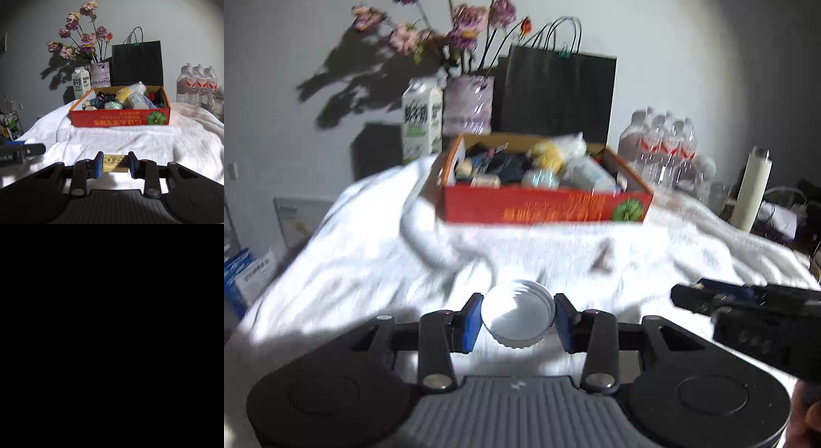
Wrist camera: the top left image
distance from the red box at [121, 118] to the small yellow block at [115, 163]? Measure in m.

about 0.264 m

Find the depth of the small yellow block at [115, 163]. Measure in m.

about 0.127 m

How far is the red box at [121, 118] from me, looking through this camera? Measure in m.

about 0.388 m

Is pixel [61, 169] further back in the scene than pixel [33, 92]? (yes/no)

no

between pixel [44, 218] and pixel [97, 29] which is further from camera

pixel [97, 29]

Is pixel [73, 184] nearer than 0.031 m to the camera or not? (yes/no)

no

